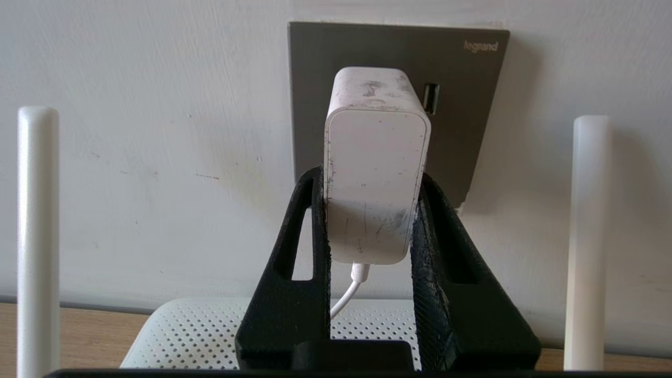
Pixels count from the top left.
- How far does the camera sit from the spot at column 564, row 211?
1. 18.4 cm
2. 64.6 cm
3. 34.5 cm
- 1
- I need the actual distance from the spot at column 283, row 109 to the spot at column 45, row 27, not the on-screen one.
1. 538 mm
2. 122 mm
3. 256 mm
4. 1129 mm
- 2
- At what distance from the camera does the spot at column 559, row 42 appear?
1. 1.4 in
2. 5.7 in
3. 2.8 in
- 2
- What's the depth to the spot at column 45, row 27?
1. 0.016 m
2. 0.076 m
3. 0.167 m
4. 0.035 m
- 3
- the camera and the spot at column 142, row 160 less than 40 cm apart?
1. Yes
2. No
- 1
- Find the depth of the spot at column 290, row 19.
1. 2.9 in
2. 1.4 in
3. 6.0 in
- 3
